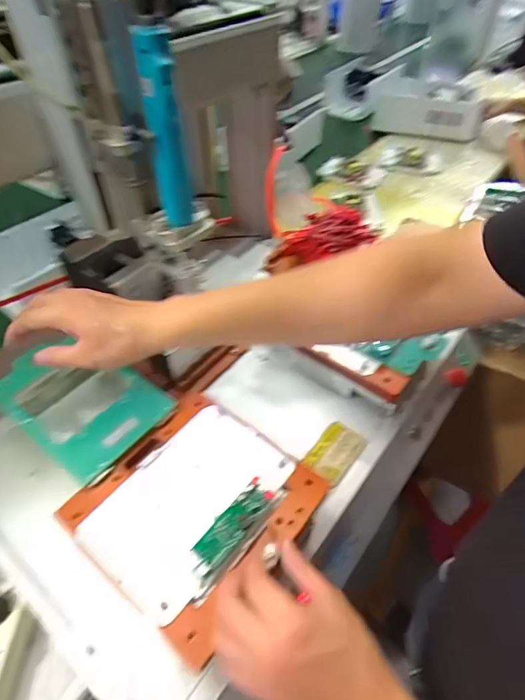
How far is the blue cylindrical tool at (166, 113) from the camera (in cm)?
41.0
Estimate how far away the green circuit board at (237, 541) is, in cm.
39.6
